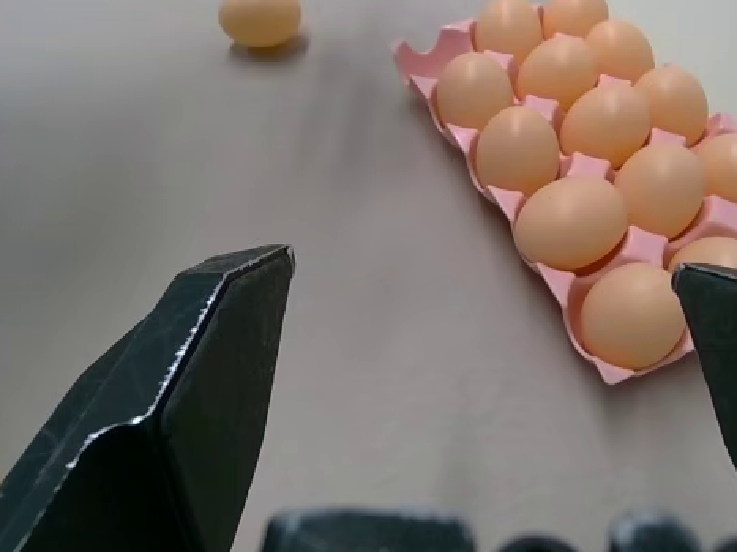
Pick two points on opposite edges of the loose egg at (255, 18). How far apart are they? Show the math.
True size: about 4.8 cm
Opposite edges: (218, 18), (300, 18)
Size in the image = 300 - 218 = 82 px
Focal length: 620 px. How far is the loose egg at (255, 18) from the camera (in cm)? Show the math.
Depth = focal length * true size / size in the image = 620 * 4.8 / 82 = 36.3 cm
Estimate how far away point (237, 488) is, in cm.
7.4
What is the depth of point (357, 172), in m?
0.330
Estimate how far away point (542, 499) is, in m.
0.228
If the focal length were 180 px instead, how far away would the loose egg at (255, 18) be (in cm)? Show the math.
Depth = focal length * true size / size in the image = 180 * 4.8 / 82 = 10.5 cm
